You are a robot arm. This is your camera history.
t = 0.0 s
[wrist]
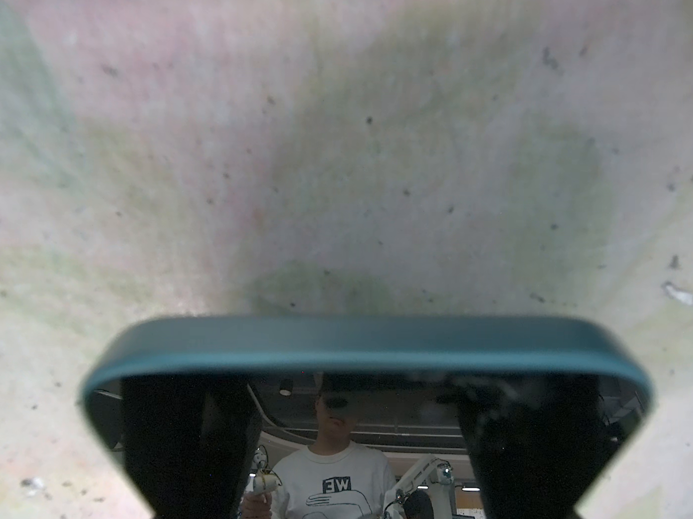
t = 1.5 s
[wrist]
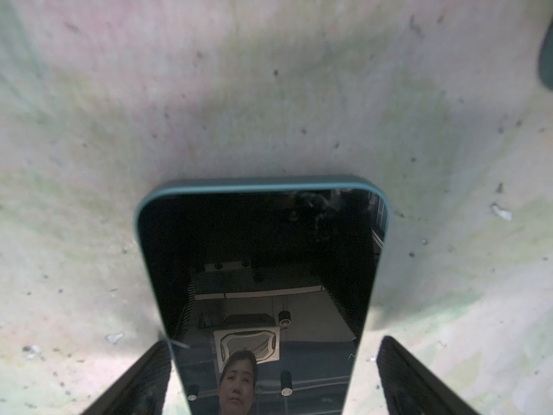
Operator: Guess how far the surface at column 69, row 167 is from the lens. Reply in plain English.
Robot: About 6 centimeters from the camera.
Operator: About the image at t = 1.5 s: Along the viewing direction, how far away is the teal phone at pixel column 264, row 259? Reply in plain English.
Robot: The camera is 7 centimeters from the teal phone at pixel column 264, row 259.
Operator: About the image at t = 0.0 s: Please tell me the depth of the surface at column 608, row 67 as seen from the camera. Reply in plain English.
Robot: Estimated at 7 centimeters.
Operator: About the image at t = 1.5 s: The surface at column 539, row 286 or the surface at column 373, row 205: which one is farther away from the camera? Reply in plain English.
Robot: The more distant is the surface at column 539, row 286.
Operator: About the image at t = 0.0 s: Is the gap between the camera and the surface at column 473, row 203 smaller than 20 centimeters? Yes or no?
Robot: yes
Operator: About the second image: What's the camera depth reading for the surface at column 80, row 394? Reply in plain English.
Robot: That's 10 centimeters.
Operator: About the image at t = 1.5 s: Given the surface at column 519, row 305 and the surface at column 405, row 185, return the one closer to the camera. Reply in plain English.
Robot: Pretty sure it's the surface at column 405, row 185.
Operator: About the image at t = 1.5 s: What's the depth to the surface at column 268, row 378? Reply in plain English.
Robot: It's about 10 centimeters away.
